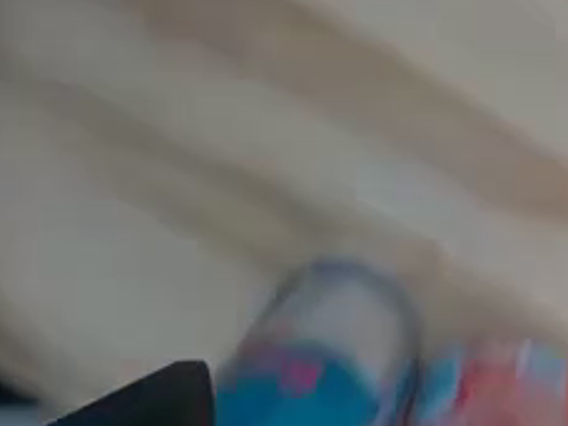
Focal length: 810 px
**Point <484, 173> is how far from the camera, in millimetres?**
259 mm

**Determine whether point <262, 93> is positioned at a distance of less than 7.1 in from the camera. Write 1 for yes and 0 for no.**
0

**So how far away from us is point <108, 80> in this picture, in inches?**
11.5 in

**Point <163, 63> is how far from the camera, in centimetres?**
28.3 cm

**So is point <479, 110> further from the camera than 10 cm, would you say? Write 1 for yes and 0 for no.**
1

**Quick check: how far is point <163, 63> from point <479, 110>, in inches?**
4.2 in

